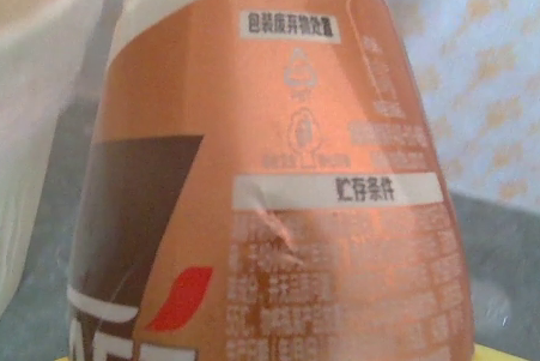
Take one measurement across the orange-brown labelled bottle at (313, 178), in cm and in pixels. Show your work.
Real span ~ 5.2 cm
Endpoints: (86, 178), (443, 178)
Apparent span = 443 - 86 = 357 px
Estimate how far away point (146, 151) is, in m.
0.06
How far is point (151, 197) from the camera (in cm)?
5.9
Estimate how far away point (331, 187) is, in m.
0.06
